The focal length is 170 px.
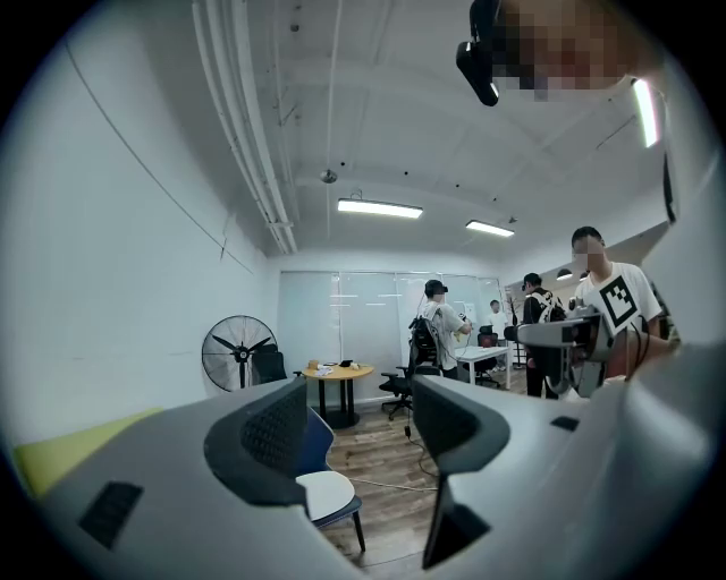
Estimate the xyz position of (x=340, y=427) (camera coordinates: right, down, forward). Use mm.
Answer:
(-285, 1801, 1933)

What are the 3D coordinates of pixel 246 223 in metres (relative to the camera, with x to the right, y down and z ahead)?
(-1.732, -1.045, 2.186)

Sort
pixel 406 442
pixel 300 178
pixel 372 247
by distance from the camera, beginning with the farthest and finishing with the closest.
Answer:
pixel 372 247
pixel 300 178
pixel 406 442

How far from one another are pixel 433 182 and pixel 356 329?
3165 millimetres

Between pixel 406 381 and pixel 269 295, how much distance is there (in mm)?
2736

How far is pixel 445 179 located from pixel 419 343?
3.081 m

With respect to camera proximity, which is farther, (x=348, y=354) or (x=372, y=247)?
(x=372, y=247)

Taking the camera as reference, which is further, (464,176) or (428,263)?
(428,263)

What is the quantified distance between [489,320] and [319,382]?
4.033 metres

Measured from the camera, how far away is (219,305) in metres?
1.558

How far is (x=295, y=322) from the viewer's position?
115.59 inches

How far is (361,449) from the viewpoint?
1.459m

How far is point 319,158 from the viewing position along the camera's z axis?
2.301m

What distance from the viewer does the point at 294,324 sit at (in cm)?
292.4

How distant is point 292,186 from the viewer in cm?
214.0

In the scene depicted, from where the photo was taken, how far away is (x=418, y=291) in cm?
348.3

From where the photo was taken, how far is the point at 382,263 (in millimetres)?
3492
